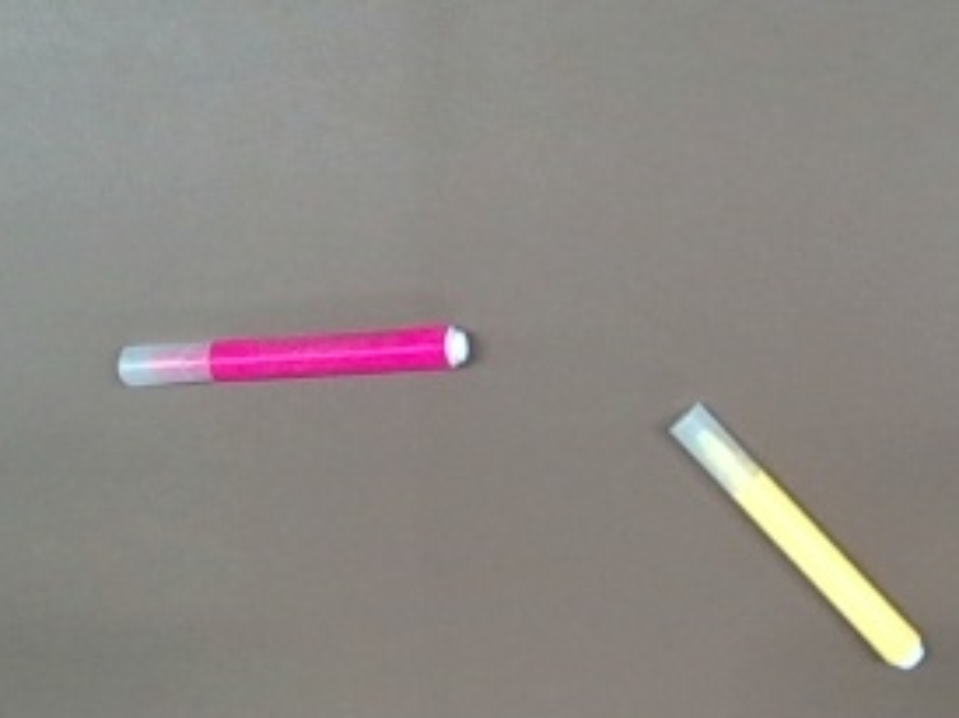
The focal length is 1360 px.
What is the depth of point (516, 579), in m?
0.535
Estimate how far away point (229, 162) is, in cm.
50.6
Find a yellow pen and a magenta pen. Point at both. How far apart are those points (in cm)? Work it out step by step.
Yellow pen: pixel (701, 432), depth ≈ 51.7 cm
Magenta pen: pixel (407, 344), depth ≈ 51.3 cm
Gap across the image ≈ 11.6 cm
Depth gap = 51.7 - 51.3 = 0.4 cm
Total distance = √(gap across the image² + depth gap²) = √(11.6² + 0.4²) = 11.6 cm
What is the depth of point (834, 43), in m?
0.487
